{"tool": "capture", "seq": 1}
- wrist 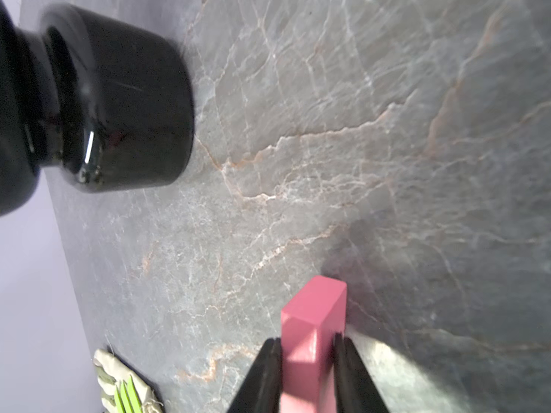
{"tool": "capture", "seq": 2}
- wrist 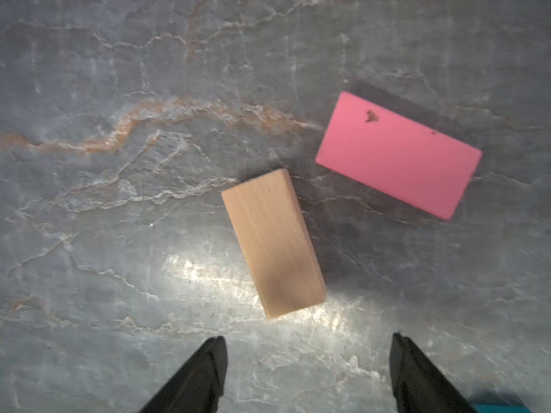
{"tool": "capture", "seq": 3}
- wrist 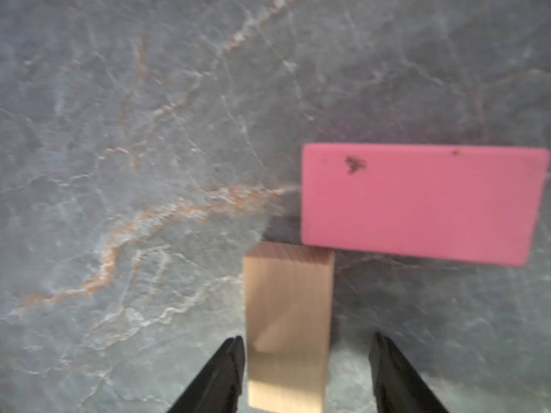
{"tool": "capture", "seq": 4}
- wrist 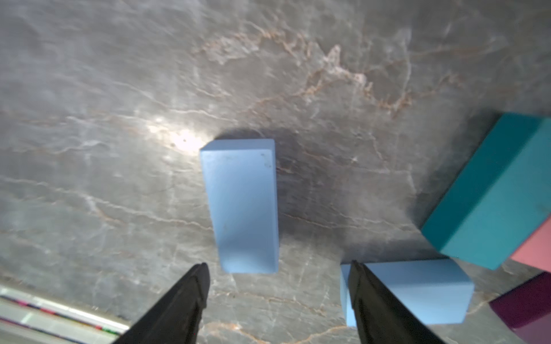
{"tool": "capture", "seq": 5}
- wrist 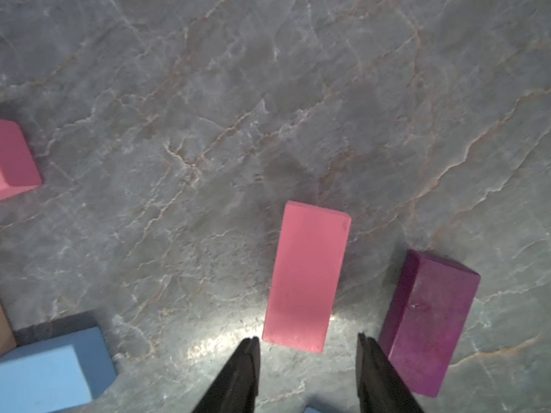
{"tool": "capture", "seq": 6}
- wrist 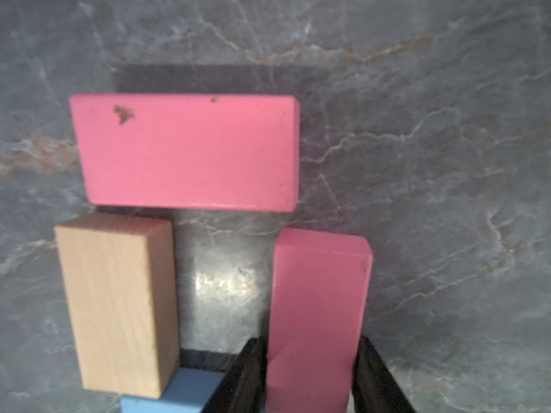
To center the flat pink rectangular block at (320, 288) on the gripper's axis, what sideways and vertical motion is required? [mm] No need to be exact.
4 millimetres right and 35 millimetres up to line up with the flat pink rectangular block at (320, 288).
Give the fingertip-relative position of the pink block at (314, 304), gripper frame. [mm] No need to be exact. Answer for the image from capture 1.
3 millimetres right, 22 millimetres up and 3 millimetres forward to reach the pink block at (314, 304).
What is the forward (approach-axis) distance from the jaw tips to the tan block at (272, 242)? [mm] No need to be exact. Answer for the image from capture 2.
32 millimetres more.
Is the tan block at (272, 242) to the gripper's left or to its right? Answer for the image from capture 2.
Should be left.
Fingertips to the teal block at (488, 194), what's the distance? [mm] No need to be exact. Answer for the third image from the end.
About 96 millimetres.
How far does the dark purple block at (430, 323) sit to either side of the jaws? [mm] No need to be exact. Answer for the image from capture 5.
56 millimetres right to line up with the dark purple block at (430, 323).
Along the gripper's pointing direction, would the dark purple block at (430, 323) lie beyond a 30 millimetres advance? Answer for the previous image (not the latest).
No.
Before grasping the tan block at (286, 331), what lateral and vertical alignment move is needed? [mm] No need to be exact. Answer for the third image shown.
6 millimetres left and 17 millimetres up, then it's aligned.
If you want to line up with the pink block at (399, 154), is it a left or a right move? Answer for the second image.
The pink block at (399, 154)? right.
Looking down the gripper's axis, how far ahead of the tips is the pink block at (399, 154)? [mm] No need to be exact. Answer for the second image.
38 millimetres ahead.
